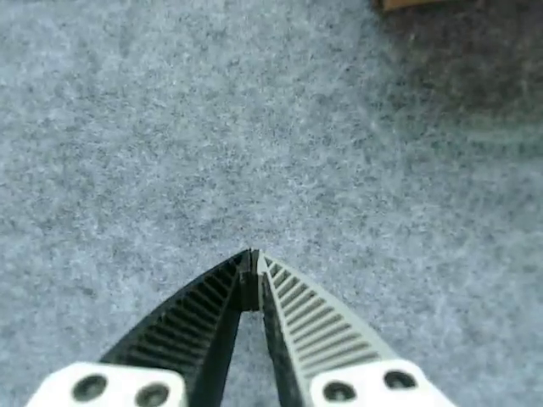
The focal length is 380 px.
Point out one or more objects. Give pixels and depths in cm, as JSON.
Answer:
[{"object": "grey desk", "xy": [128, 127], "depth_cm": 13.0}]

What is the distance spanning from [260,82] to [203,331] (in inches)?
3.07

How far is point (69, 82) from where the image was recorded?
0.133m

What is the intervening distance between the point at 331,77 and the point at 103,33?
3.08 inches

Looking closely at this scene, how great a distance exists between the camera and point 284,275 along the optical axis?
0.110 metres

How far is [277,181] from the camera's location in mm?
125

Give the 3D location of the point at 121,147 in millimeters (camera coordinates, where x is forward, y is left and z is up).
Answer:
(131, 48, 17)

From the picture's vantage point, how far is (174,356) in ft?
0.268

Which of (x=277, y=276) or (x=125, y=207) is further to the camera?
(x=125, y=207)

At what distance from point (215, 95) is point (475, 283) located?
10.2cm

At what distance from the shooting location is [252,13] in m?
0.125

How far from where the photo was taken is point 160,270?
12.9 cm

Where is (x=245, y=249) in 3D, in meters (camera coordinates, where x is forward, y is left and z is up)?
(0.126, 0.006, -0.017)

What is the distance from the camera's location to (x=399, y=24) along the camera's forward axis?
0.120 meters

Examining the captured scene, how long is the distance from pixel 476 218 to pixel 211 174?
0.085 metres

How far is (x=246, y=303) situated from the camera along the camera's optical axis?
115 millimetres
